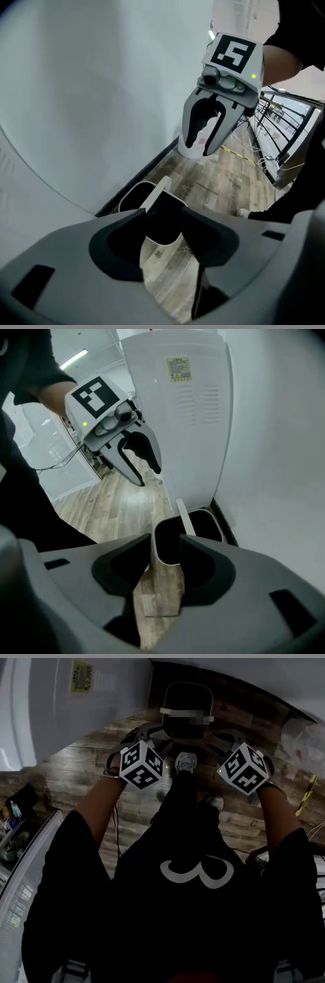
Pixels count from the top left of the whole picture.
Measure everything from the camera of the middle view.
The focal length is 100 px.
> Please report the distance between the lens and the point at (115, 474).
128.1 cm
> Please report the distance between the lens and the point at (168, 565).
48.5 cm
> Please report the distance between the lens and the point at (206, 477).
43.2 cm
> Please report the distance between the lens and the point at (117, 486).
107.4 cm
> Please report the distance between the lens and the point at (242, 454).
24.7 cm
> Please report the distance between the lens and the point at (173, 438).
27.7 cm
